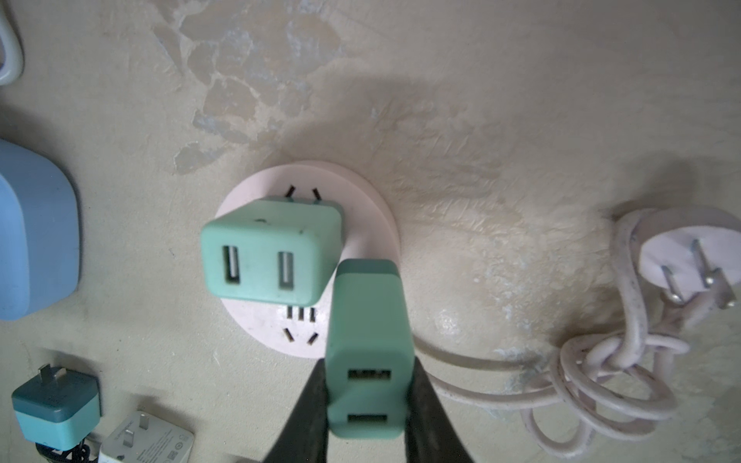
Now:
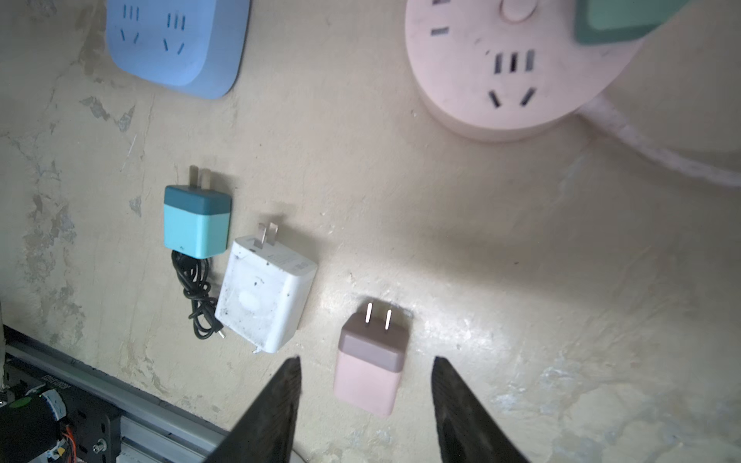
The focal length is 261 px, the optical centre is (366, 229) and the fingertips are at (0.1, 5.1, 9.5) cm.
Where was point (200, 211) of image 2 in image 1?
[58, 420]
